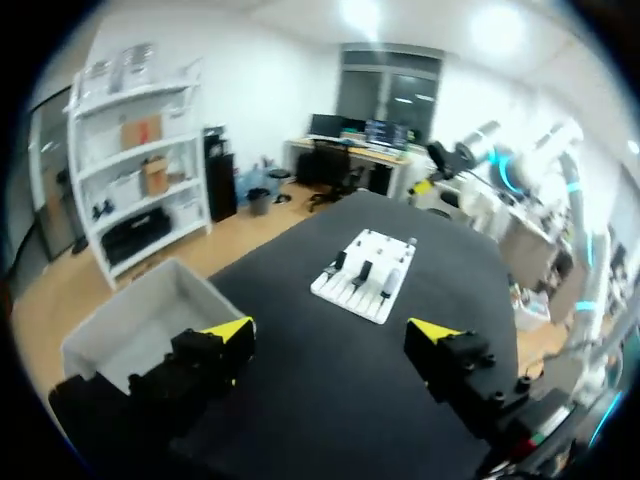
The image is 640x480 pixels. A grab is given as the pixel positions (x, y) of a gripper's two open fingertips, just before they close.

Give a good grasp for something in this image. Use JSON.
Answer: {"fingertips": [[379, 282], [399, 292]]}

